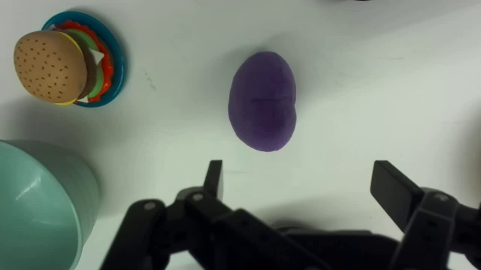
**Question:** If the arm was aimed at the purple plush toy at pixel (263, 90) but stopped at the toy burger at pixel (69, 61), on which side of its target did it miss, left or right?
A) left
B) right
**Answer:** A)

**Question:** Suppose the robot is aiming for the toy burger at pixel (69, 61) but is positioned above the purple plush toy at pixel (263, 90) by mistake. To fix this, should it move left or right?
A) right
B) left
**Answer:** B)

